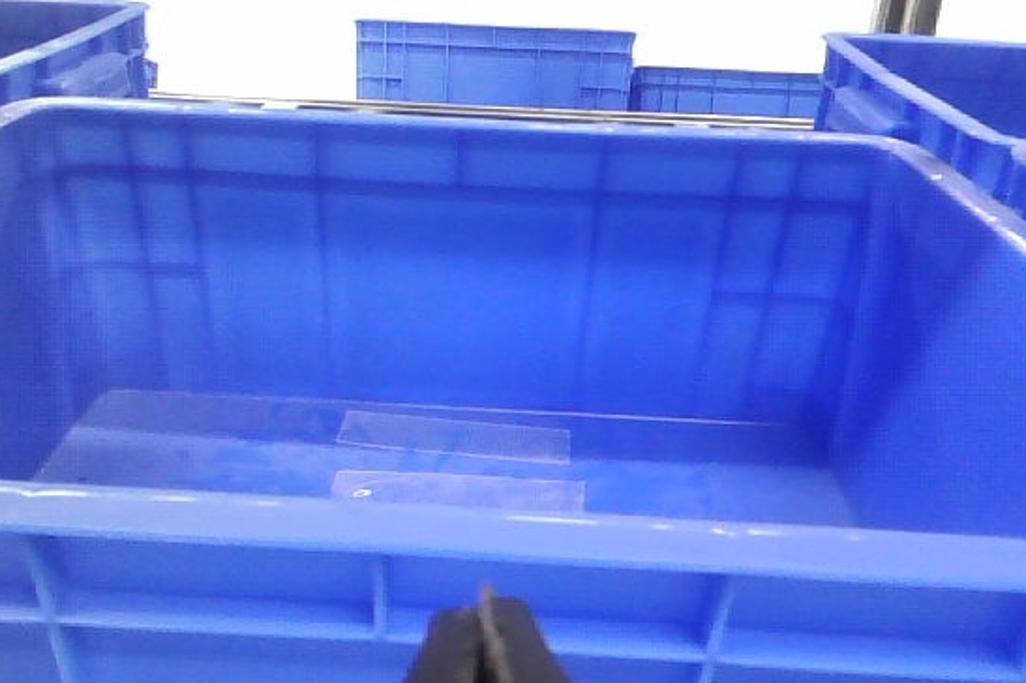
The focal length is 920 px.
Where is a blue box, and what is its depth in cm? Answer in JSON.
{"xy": [683, 91], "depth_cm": 173.0}
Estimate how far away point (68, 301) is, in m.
0.479
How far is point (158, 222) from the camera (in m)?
0.473
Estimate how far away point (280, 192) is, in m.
0.462
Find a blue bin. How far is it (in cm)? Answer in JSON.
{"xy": [407, 62], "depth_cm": 142.9}
